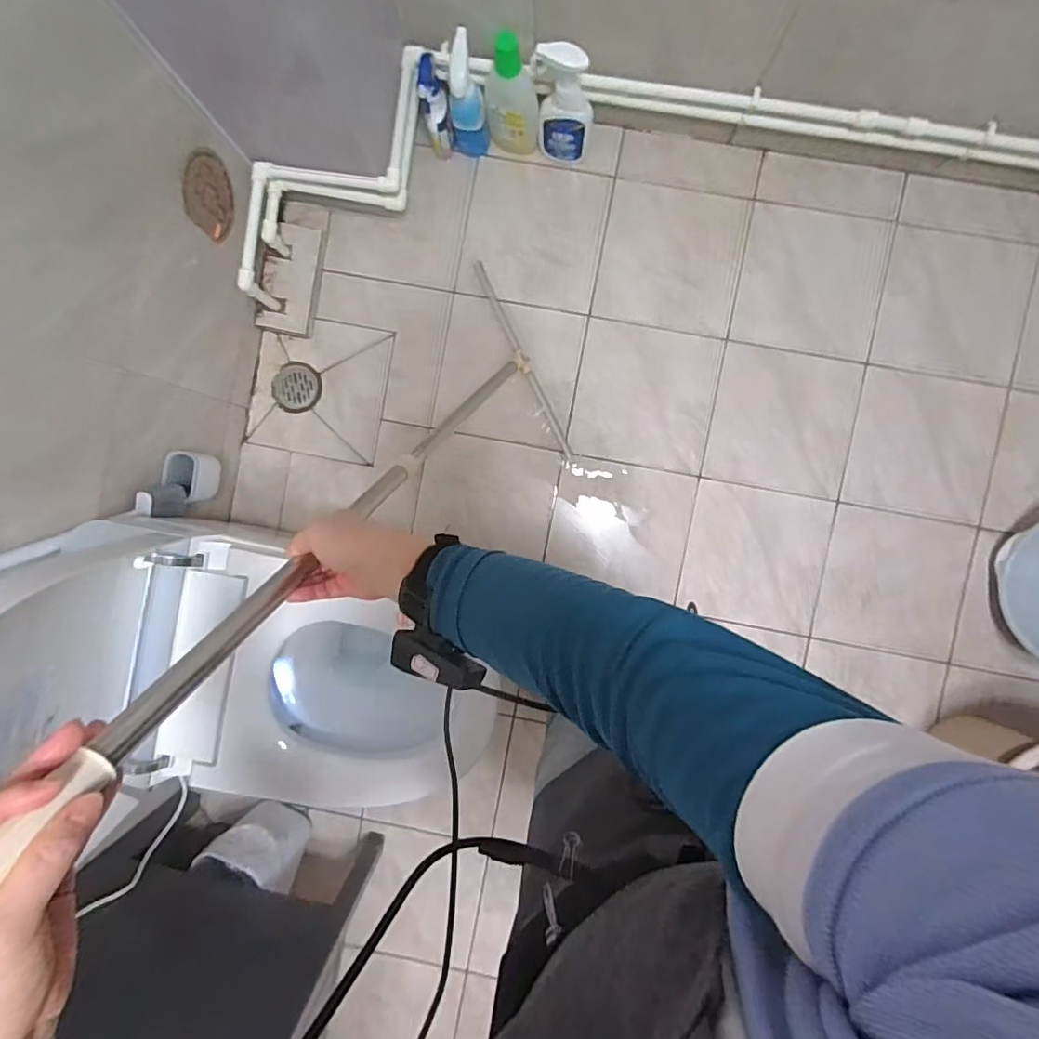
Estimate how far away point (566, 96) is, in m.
0.98
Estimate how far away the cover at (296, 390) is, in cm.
121.2
